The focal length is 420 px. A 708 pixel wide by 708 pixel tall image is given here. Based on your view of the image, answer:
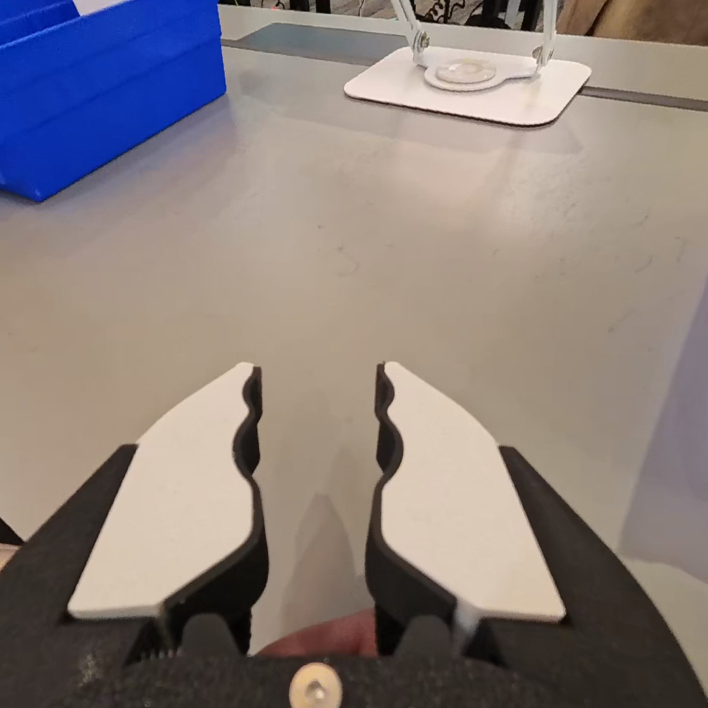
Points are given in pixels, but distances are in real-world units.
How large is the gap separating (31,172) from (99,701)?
435mm

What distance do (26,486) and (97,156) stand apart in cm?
33.5

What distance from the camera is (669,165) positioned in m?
0.373

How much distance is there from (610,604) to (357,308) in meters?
0.219

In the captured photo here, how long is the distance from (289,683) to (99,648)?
0.027 meters

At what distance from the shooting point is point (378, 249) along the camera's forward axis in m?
0.309

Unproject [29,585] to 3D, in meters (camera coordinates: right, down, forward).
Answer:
(-0.049, 0.035, 0.057)

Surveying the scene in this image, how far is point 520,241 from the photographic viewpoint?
1.021 ft

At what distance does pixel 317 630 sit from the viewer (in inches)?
5.82

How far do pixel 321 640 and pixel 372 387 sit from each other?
121 mm

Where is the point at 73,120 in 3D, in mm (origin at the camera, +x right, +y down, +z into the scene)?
(-241, -196, 367)

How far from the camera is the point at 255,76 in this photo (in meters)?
0.554

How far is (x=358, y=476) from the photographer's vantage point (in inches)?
7.51

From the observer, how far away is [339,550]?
16.8cm

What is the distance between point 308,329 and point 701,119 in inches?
16.37

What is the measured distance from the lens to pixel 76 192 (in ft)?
1.238

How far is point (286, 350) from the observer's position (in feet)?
0.804

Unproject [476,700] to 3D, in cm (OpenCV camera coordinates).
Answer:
(1.4, 4.0, 4.6)
